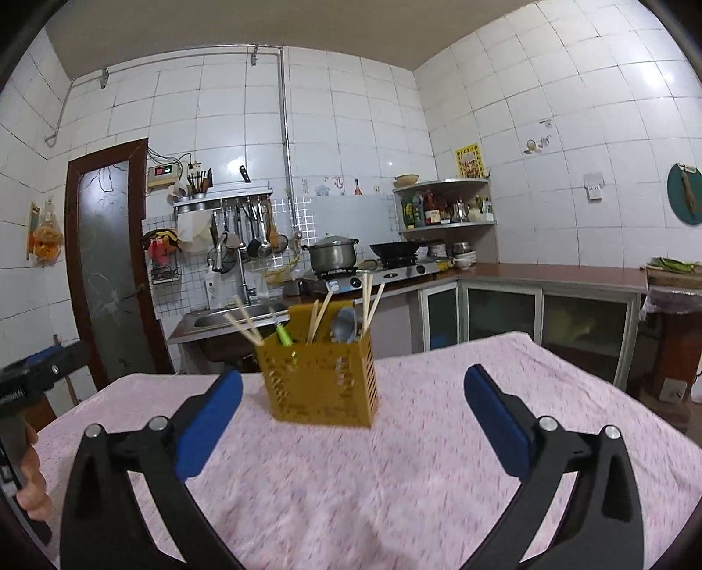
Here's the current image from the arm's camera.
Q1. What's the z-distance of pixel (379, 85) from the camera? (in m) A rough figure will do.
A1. 1.9 m

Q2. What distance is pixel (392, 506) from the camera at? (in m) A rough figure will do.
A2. 0.2 m

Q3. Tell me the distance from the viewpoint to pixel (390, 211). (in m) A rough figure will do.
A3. 2.0 m

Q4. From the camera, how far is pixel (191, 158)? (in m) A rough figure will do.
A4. 1.3 m

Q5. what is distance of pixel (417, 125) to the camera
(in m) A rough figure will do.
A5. 2.1 m

